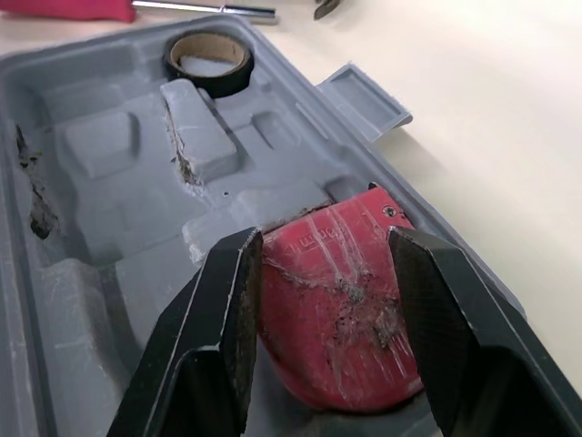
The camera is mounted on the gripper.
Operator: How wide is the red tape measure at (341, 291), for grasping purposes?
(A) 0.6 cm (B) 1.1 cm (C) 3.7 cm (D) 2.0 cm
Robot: C
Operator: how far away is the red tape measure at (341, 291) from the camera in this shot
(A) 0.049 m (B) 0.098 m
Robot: B
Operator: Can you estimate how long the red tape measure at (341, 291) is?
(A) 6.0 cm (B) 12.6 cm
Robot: A
